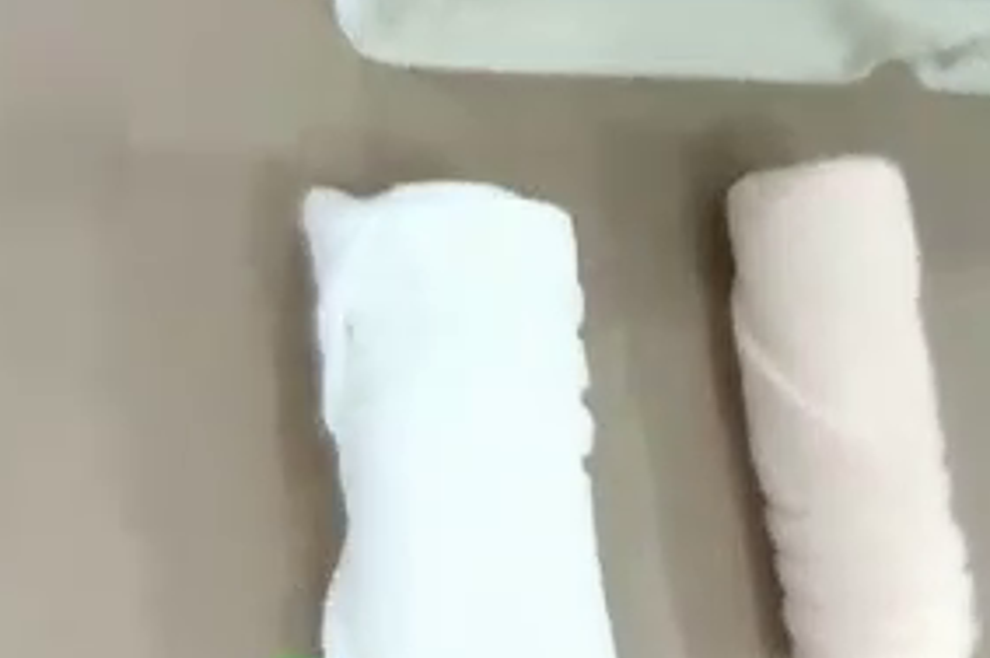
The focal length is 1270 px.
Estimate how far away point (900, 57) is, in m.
0.580
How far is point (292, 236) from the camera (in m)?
0.384
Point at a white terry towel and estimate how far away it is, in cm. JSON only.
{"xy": [467, 628], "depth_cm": 33.6}
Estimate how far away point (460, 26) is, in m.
0.401
